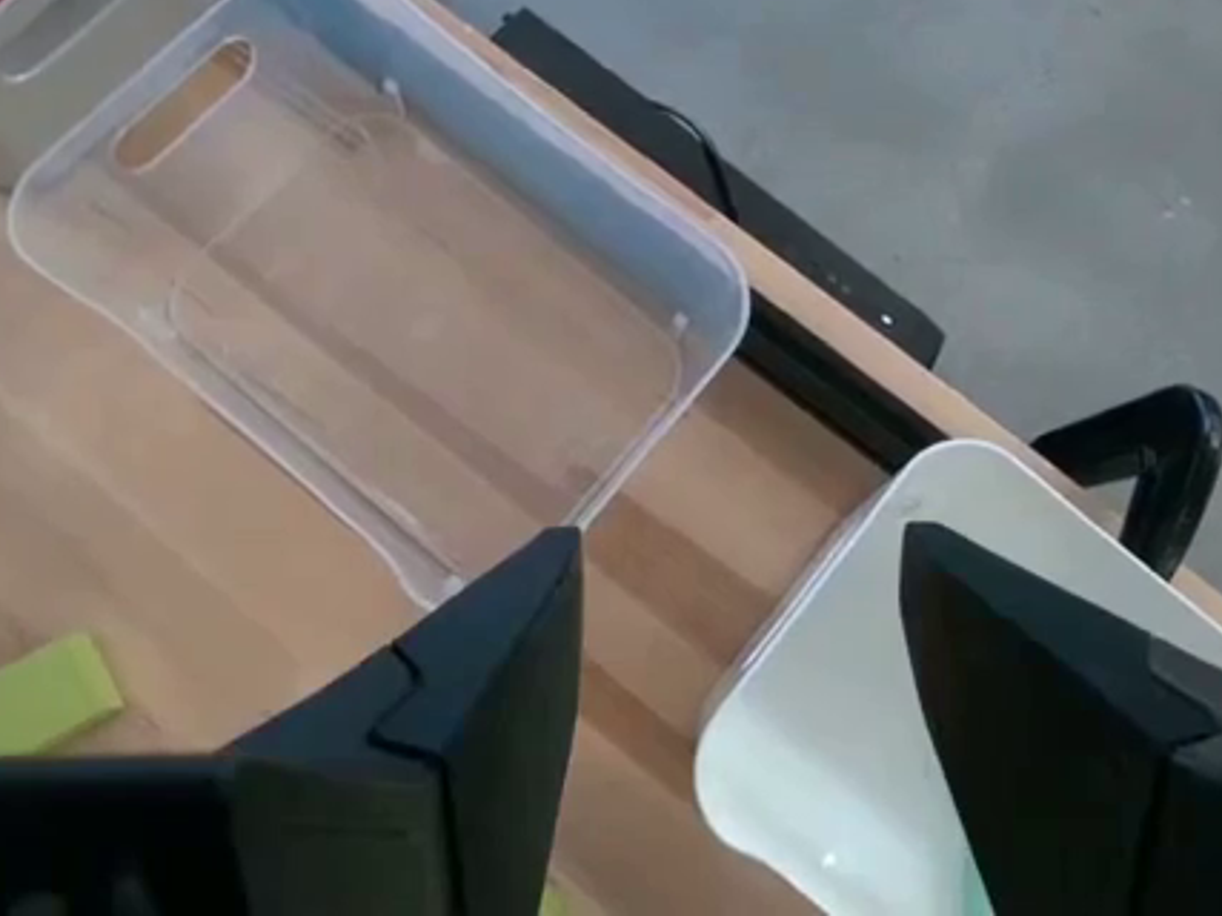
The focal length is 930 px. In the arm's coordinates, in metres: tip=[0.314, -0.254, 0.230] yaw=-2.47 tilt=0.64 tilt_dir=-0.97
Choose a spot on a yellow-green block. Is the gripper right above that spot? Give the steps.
Yellow-green block: pixel (47, 699)
Going straight down, the gripper lands at: (654, 632)
Gap right in the picture: about -0.201 m
Gap up in the picture: about -0.024 m
Picture right, in the arm's axes = (cos(yaw), sin(yaw)) = (cos(-2.47), sin(-2.47)) = (-0.783, -0.622)
Picture up, in the arm's axes = (-sin(yaw), cos(yaw)) = (0.622, -0.783)
Move = gap right * picture right + gap up * picture up = -0.201 * (-0.783, -0.622) + (-0.024) * (0.622, -0.783) = (0.142, 0.144) m
Goal = tip + move = (0.314, -0.254) + (0.142, 0.144) = (0.456, -0.110) m
Length of the move = sqrt(0.142^2 + 0.144^2) = 0.202 m
Lined up (within 0.02 m)? 0.202 >= 0.02, so no
